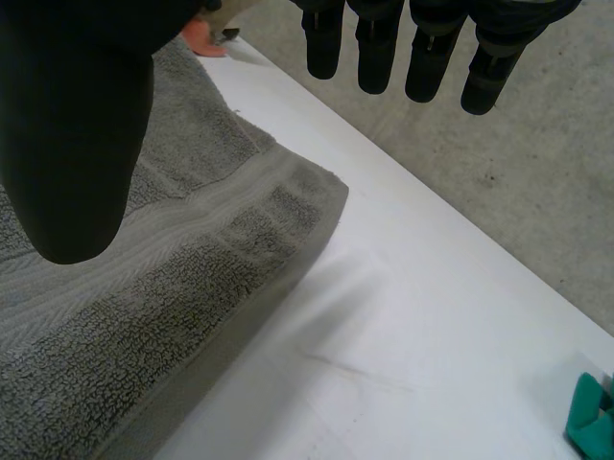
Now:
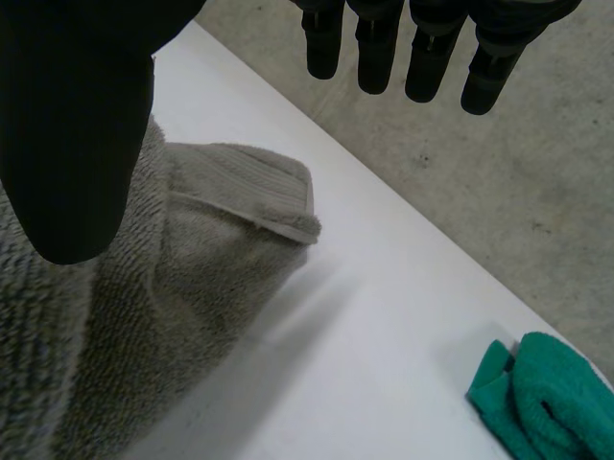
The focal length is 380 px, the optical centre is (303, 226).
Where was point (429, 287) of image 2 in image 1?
[507, 314]
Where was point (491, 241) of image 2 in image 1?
[566, 264]
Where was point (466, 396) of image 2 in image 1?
[565, 436]
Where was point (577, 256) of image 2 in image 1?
out of view
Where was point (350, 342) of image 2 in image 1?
[440, 373]
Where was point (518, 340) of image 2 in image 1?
[609, 374]
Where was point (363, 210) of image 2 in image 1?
[432, 232]
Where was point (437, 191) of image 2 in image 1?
[505, 211]
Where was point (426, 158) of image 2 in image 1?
[492, 178]
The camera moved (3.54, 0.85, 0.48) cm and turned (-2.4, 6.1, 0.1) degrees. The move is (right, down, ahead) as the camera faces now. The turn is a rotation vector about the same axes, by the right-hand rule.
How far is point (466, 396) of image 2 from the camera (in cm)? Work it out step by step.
Match in image 1: (565, 436)
Lens distortion: small
Corrected for the turn = (565, 436) rotated by (2.4, -6.1, -0.1) degrees = (505, 403)
Parallax in x = 505 - 466 = 39 px
Pixels from centre = 505 - 303 = 202 px
Depth = (focal length * move right - pixels from centre * move ahead) / parallax = (380 * 3.54 - 202 * 0.48) / 39 = (1345.2 - 96.96) / 39 = 1248.24 / 39 = 32.0 cm
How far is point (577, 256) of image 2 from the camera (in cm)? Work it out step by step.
Match in image 1: out of view, so can't triangulate
Estimated depth ≈ 57.3 cm
